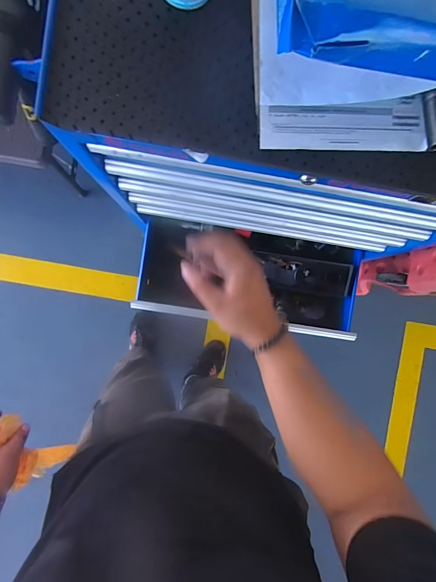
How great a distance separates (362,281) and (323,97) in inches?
32.48

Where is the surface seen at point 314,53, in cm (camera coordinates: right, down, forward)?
(9.0, -21.8, 31.1)

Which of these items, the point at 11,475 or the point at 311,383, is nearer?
the point at 311,383

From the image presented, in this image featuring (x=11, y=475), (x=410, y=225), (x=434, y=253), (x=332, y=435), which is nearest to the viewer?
(x=332, y=435)

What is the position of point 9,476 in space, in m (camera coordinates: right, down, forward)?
(-0.317, 0.283, 0.472)

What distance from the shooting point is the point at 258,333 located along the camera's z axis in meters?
0.36

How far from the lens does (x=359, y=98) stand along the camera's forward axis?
397mm

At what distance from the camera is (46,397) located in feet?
4.75

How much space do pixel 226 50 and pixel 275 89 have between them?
0.08 m

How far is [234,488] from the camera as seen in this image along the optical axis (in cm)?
45.8

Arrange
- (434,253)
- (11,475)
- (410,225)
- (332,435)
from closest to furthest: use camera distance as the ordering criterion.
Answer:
(332,435) → (11,475) → (410,225) → (434,253)

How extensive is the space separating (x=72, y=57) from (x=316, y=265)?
70.2 cm

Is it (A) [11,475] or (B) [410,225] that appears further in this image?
(B) [410,225]

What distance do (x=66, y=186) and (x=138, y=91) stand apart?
3.519 feet

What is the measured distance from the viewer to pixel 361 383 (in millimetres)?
1453

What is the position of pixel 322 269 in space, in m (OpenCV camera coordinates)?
(0.291, -0.057, 0.892)

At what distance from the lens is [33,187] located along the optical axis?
4.346ft

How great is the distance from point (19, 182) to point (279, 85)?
128.6 cm

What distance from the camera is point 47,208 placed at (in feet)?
4.52

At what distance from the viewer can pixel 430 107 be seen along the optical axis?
1.281 ft

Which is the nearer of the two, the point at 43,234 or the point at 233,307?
the point at 233,307

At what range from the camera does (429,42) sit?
305mm

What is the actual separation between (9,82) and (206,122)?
0.27 meters
